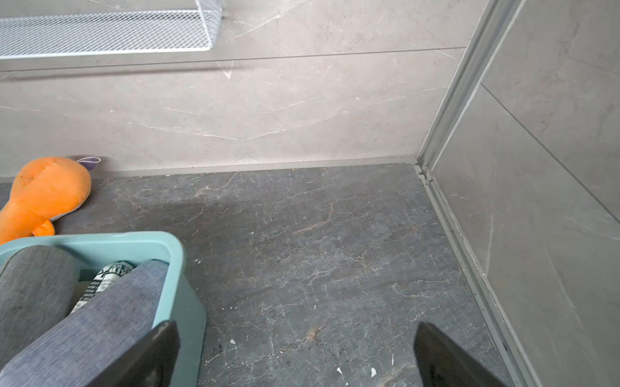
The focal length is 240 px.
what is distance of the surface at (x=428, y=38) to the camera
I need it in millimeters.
approximately 428mm
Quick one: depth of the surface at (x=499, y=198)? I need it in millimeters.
approximately 440mm
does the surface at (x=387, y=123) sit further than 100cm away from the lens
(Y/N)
N
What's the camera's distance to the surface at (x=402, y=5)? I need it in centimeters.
approximately 38.9cm
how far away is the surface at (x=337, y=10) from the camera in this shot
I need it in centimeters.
approximately 38.6cm
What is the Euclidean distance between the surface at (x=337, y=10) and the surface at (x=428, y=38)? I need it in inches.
approximately 6.5in
